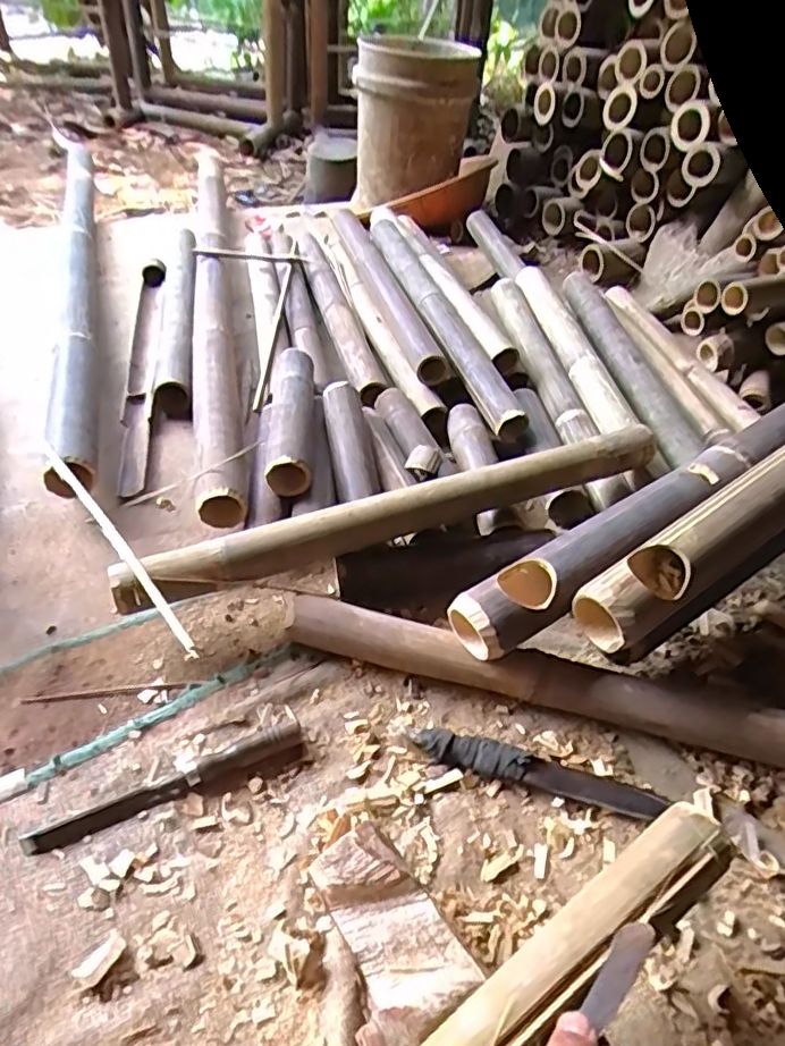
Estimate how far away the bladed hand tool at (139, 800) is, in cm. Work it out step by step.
Edges: (23, 850), (303, 738)
True size across the line of sight ≈ 27.3 cm
Size in the image = sqrt((303 - 23)^2 + (850 - 738)^2) = 302 px
Focal length ≈ 650 px
Distance = focal length * true size / size in the image = 650 * 27.3 / 302 = 58.8 cm
